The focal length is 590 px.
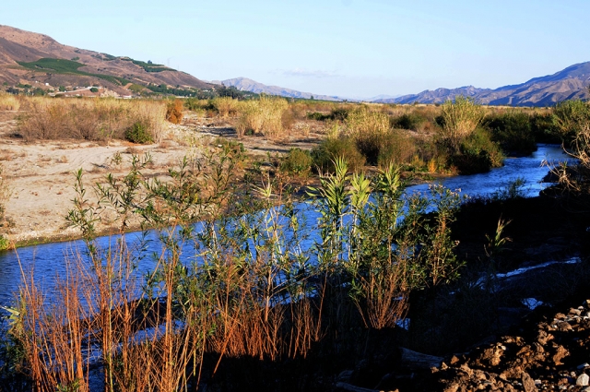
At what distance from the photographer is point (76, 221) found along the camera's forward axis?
4070 millimetres

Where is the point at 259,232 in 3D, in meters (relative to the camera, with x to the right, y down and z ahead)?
(-0.31, 0.33, 5.21)

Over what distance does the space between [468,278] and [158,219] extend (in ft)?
12.4

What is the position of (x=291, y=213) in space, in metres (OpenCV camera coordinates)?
(-0.03, 0.17, 5.61)

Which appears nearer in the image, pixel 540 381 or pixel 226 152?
pixel 540 381

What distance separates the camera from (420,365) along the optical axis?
379cm

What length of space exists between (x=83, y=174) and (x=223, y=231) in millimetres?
11070

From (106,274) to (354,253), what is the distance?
9.45 ft

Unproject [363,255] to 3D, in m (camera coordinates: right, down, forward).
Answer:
(0.68, 0.59, 5.82)

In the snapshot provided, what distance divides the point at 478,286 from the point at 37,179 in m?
11.4

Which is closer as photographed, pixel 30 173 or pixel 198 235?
pixel 198 235

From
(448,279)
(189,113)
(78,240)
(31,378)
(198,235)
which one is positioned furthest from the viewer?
(189,113)

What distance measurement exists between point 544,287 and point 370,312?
8.58 feet

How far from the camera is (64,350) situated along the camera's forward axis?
3.30 metres

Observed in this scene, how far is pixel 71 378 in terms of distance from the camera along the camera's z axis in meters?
3.28

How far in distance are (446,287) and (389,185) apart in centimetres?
126

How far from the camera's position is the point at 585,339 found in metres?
3.63

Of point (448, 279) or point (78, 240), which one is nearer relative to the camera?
point (448, 279)

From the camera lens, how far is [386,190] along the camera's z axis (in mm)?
6383

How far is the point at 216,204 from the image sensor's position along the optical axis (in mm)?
4859

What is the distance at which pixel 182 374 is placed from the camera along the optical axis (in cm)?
366

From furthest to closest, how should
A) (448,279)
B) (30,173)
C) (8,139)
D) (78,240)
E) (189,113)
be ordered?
1. (189,113)
2. (8,139)
3. (30,173)
4. (78,240)
5. (448,279)

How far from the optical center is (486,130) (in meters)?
25.4
